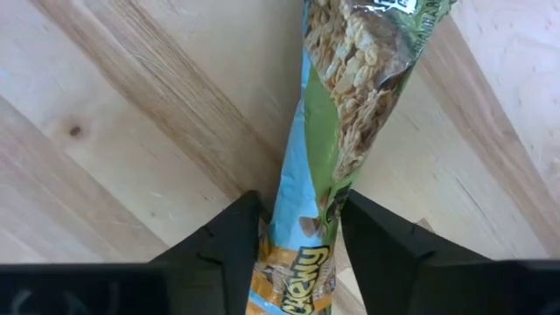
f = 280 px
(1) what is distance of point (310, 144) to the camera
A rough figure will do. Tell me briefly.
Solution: 74 mm or so.
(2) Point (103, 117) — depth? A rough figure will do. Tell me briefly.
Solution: About 95 mm.
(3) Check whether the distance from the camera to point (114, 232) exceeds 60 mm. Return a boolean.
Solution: True
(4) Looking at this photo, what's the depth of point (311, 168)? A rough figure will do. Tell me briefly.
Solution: Around 76 mm.
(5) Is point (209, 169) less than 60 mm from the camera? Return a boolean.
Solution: False
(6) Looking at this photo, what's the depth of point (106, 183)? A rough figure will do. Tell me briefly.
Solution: 103 mm from the camera.
